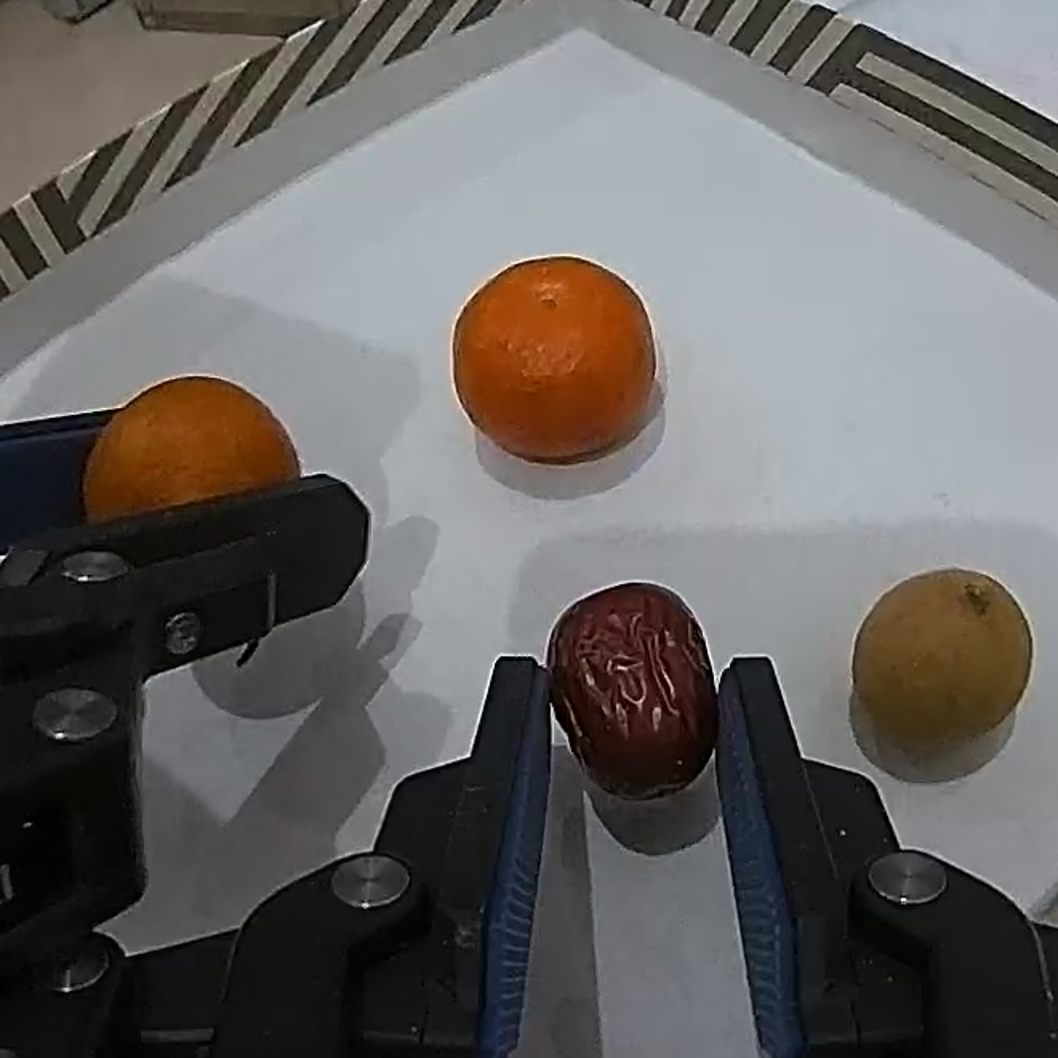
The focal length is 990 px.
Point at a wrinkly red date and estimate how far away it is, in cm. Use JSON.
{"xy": [634, 711], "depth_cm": 11.7}
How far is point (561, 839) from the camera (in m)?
0.133
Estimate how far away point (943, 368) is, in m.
0.174
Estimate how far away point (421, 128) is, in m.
0.239
